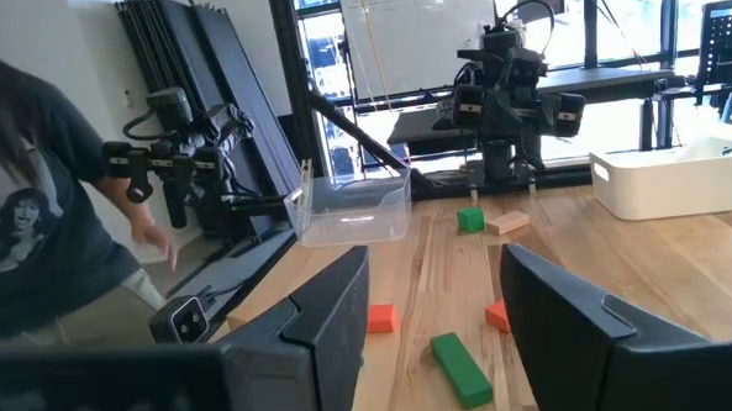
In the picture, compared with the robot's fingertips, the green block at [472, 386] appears lower.
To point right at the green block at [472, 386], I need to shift 4.3 centimeters right and 19.6 centimeters down.
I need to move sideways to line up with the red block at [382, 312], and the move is 3.3 centimeters left.
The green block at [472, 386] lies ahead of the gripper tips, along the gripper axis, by 14.3 centimeters.
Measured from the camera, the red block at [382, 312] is 42.1 centimeters away.
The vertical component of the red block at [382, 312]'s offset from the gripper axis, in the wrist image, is 21.1 centimeters down.
